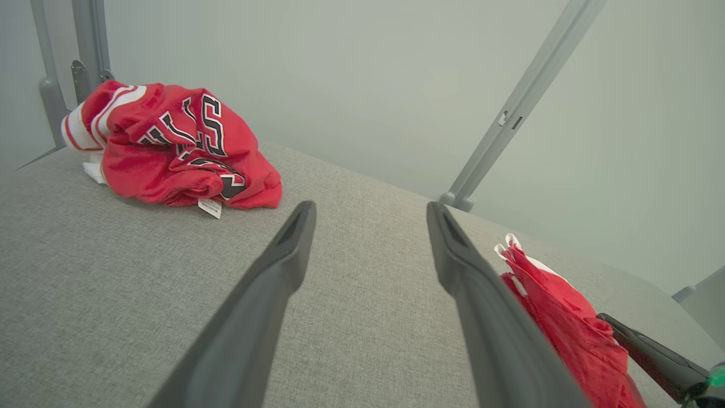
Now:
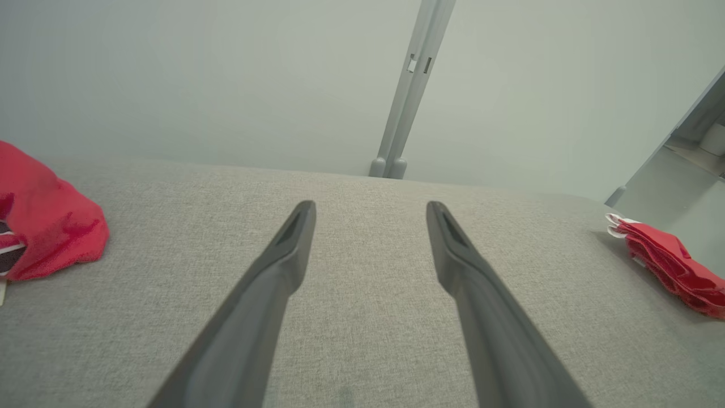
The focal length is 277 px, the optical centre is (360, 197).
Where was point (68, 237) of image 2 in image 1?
[264, 188]
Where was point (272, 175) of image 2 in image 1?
[377, 183]
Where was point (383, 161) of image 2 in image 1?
[452, 196]
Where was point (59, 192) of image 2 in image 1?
[262, 157]
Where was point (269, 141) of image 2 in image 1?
[362, 155]
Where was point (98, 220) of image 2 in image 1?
[279, 182]
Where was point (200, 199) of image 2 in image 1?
[332, 187]
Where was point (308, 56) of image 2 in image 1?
[417, 96]
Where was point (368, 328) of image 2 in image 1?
[447, 312]
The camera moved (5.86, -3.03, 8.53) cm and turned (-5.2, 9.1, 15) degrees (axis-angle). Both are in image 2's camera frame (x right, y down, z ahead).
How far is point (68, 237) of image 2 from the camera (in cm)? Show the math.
In image 1: (264, 188)
Lens distortion: too large to triangulate
Depth ≈ 18.7 cm
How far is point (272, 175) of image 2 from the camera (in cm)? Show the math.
In image 1: (377, 183)
Lens distortion: small
With the camera's turn undone = (377, 183) rotated by (5.2, -9.1, -15) degrees = (326, 160)
Parallax in x = 326 − 272 = 54 px
Pixels from centre = 326 − 360 = -34 px
Depth = (focal length × move right − pixels from centre × move ahead) / parallax = (277 × 5.86 − (-34) × 8.53) / 54 = (1623.22 − (-290.02)) / 54 = 1913.24 / 54 = 35.4 cm
